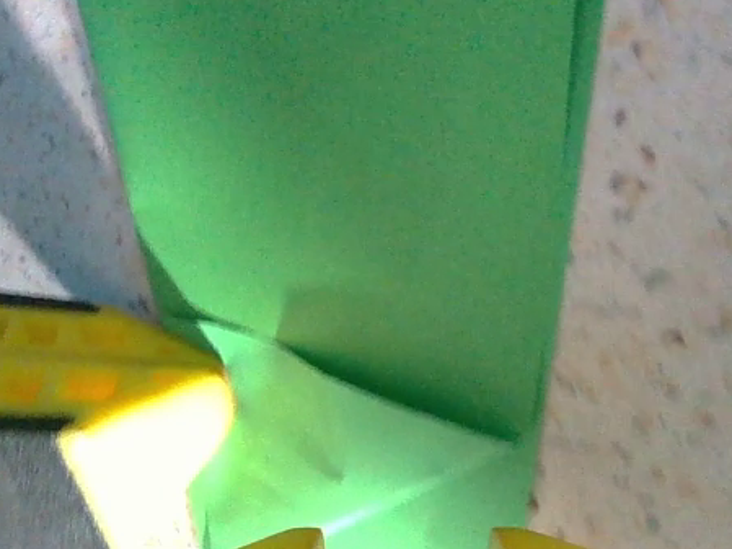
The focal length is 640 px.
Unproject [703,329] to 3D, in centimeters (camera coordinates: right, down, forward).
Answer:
(4.3, 0.7, 7.9)

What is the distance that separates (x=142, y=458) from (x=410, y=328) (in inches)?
2.38

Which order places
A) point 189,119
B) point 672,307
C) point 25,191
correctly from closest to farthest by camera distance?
1. point 672,307
2. point 189,119
3. point 25,191

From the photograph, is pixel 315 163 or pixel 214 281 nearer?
pixel 315 163

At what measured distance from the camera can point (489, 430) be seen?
105mm

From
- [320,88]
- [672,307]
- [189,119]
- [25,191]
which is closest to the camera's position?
[672,307]

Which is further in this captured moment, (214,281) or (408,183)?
(214,281)

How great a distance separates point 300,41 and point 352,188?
2.4 cm

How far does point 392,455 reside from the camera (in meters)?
0.122

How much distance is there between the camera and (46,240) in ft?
0.593

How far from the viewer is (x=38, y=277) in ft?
0.632

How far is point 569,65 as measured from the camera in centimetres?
8.0

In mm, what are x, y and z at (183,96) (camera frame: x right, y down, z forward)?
(-35, -34, 126)

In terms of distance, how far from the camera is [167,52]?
0.124m

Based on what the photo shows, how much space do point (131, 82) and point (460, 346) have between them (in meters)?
0.086

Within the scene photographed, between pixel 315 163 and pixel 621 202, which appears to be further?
pixel 315 163

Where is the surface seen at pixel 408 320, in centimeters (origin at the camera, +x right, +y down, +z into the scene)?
(0.7, 0.8, 10.9)

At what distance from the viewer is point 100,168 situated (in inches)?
6.00

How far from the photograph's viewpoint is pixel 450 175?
95mm

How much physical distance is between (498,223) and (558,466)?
4.0cm

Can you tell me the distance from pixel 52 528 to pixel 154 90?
0.284ft

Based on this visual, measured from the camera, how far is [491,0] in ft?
0.273

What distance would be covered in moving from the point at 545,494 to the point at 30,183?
152mm
